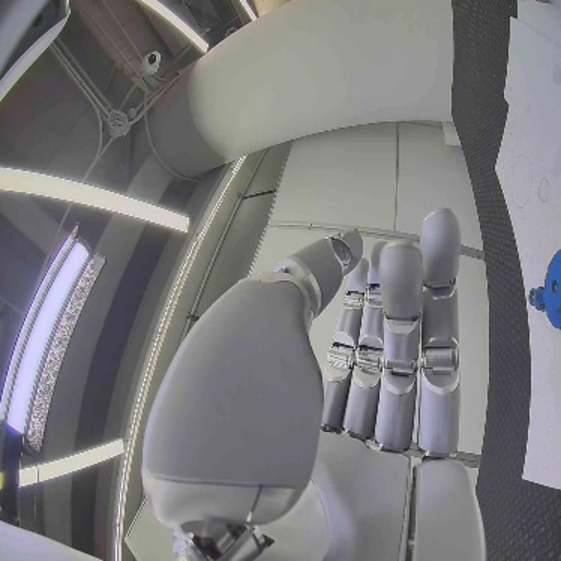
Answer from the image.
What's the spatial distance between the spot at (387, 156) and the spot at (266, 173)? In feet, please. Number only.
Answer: 4.7
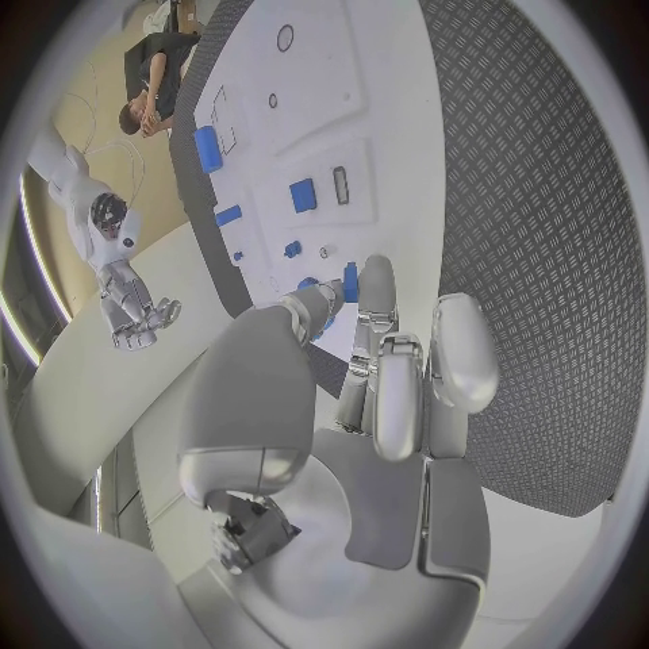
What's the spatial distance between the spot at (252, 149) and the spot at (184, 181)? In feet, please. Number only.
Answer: 1.4
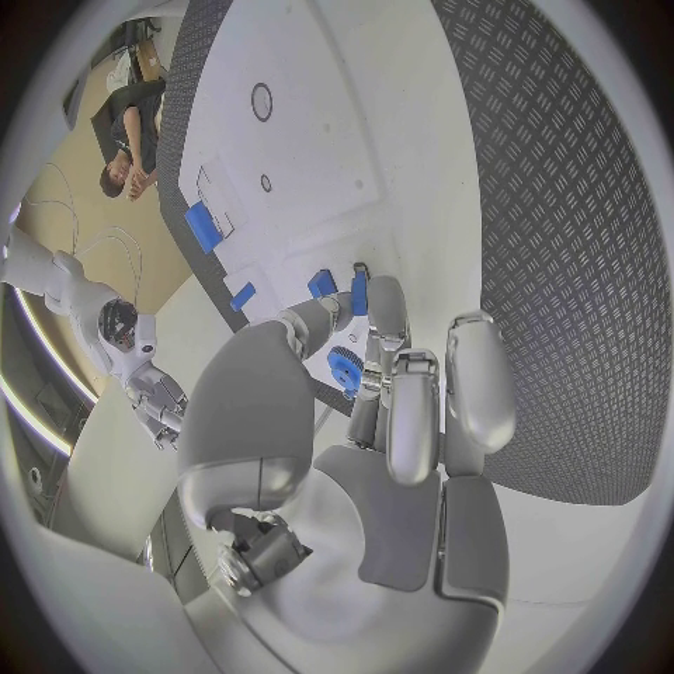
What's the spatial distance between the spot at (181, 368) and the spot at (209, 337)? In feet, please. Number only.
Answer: 0.8
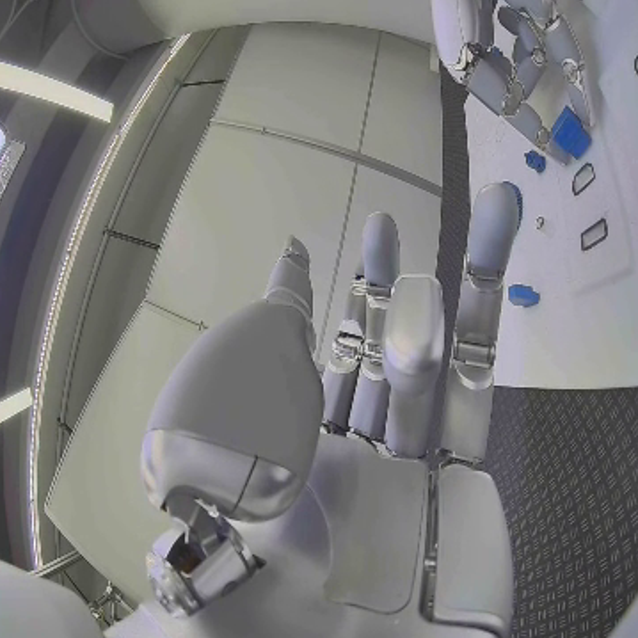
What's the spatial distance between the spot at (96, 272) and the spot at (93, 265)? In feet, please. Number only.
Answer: 0.2
